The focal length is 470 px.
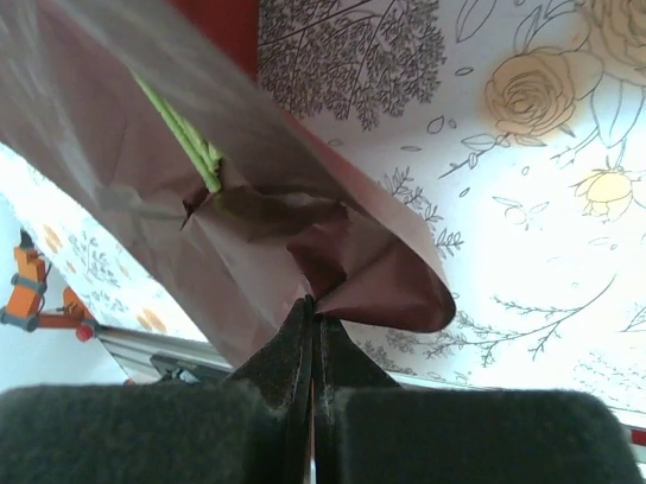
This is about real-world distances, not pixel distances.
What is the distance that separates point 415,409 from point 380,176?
0.561 ft

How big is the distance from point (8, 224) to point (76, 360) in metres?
0.230

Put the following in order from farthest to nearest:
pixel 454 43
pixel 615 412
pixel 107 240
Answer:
pixel 107 240 → pixel 615 412 → pixel 454 43

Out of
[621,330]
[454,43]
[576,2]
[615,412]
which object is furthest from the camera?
[615,412]

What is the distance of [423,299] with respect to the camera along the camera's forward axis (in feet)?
0.473

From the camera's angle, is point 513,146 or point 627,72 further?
point 513,146

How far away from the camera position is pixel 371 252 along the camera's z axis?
151mm

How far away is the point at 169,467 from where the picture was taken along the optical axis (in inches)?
1.21

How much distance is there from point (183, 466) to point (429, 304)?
0.399 ft

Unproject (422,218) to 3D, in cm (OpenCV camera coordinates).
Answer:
(4.1, -0.9, 19.2)

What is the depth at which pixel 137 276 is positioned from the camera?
1.516 feet

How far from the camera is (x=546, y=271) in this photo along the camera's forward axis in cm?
17.6

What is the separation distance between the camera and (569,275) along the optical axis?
171mm

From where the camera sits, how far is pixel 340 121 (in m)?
0.195

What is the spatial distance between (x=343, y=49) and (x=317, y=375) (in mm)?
130

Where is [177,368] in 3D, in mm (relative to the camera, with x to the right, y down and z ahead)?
(-167, 145, 532)

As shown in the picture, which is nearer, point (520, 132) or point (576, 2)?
point (576, 2)

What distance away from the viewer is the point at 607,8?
121 mm

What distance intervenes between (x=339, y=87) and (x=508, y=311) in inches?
4.62

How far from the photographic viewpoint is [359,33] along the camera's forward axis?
0.167 m

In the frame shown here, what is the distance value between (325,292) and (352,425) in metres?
0.112

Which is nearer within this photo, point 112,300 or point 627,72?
point 627,72

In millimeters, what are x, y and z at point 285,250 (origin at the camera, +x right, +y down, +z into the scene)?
(-12, 3, 155)
